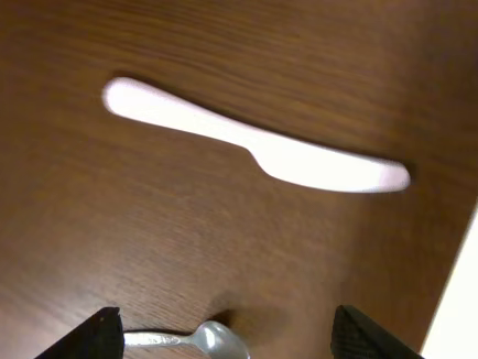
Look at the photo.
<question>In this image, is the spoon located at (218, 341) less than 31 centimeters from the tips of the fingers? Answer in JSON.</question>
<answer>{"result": true}</answer>
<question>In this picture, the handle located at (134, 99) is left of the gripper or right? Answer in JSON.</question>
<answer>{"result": "left"}</answer>
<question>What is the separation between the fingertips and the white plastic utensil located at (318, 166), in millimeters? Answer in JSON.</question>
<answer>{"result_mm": 118}</answer>
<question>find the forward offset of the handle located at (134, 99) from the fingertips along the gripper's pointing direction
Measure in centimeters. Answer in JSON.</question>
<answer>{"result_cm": 14.9}</answer>
